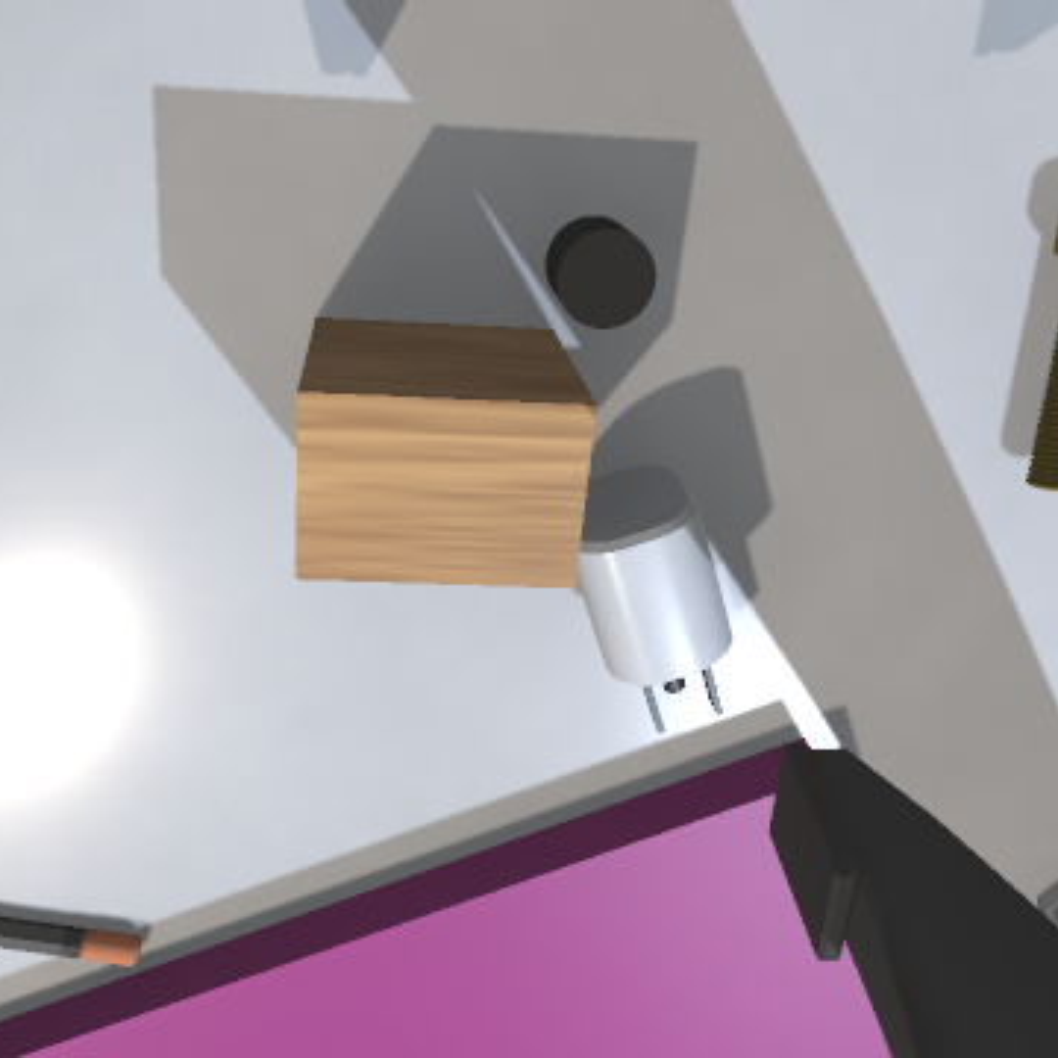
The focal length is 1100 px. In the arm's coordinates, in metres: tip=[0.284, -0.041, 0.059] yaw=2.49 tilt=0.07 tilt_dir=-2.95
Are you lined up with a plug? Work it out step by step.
Plug: at (650, 583)
Where the gripper would land: (363, 557)
Gap right in the picture ≈ 0.054 m
Gap up in the picture ≈ -0.014 m
Picture right, in the arm's axes = (cos(yaw), sin(yaw)) = (cos(2.49), sin(2.49)) = (-0.795, 0.606)
Picture up, in the arm's axes = (-sin(yaw), cos(yaw)) = (-0.606, -0.795)
Move = gap right × picture right + gap up × picture up = 0.054 × (-0.795, 0.606) + (-0.014) × (-0.606, -0.795) = (-0.034, 0.044) m
Target = tip + move = (0.284, -0.041) + (-0.034, 0.044) = (0.250, 0.003) m
Distance to move = √((-0.034)² + 0.044²) = 0.056 m
Lined up (within 0.02 m)? 0.056 ≥ 0.02, so no
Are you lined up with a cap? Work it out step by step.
Cap: at (601, 271)
Where the gripper would land: (363, 557)
Gap right in the picture ≈ 0.043 m
Gap up in the picture ≈ 0.041 m
Picture right, in the arm's axes = (cos(yaw), sin(yaw)) = (cos(2.49), sin(2.49)) = (-0.795, 0.606)
Picture up, in the arm's axes = (-sin(yaw), cos(yaw)) = (-0.606, -0.795)
Move = gap right × picture right + gap up × picture up = 0.043 × (-0.795, 0.606) + 0.041 × (-0.606, -0.795) = (-0.059, -0.007) m
Target = tip + move = (0.284, -0.041) + (-0.059, -0.007) = (0.225, -0.048) m
Distance to move = √((-0.059)² + (-0.007)²) = 0.059 m
Lined up (within 0.02 m)? 0.059 ≥ 0.02, so no
